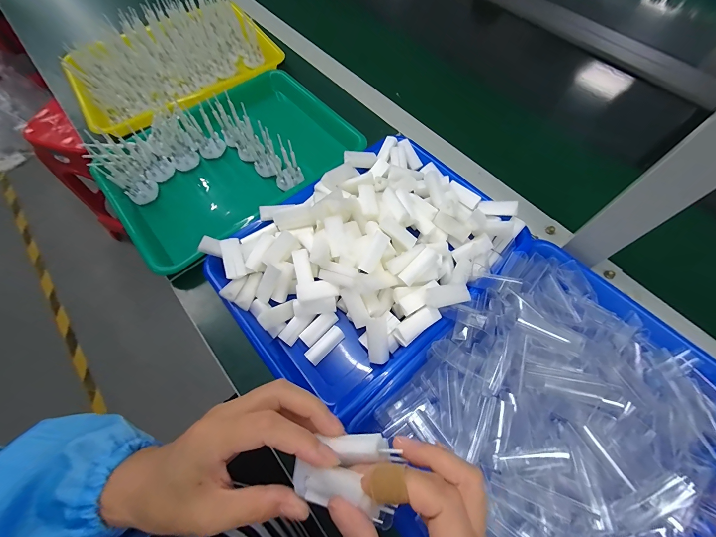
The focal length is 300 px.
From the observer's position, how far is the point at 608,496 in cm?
23.3

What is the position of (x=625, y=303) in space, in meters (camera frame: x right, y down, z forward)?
(0.269, 0.035, 0.306)

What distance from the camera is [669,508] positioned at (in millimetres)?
218

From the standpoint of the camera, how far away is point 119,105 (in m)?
0.476

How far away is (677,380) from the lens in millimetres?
272

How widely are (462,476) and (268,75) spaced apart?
1.923ft

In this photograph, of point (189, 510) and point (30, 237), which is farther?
point (30, 237)

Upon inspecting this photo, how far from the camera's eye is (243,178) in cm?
45.2

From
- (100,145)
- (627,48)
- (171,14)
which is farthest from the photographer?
(627,48)

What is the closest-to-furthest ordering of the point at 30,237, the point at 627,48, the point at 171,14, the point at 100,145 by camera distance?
the point at 100,145, the point at 171,14, the point at 30,237, the point at 627,48

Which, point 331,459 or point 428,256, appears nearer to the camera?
point 331,459

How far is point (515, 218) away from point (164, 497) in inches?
16.04

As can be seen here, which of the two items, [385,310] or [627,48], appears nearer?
[385,310]

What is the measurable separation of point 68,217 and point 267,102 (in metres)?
1.263

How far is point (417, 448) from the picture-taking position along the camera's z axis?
19.7cm

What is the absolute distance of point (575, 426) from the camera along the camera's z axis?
26.0 centimetres

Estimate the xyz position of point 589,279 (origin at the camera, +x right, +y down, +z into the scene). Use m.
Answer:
(0.250, 0.012, 0.327)

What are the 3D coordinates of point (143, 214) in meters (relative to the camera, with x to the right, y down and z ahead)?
(-0.297, -0.075, 0.420)

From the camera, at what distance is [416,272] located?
1.063 feet

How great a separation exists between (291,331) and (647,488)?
322mm

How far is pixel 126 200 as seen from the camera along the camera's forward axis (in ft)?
1.415

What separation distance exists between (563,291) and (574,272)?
26mm

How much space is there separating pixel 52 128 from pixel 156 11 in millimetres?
577
